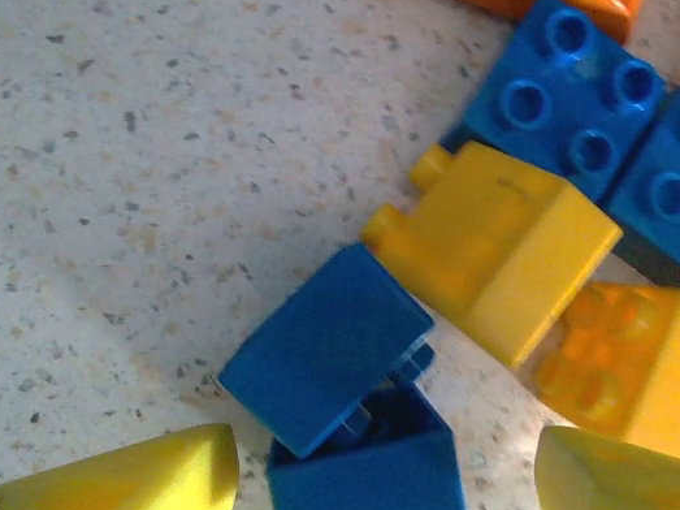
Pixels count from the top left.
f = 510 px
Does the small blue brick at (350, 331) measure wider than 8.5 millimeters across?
Yes.
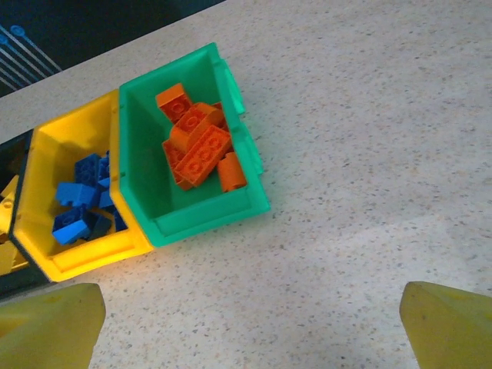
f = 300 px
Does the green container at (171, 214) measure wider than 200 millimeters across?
No.
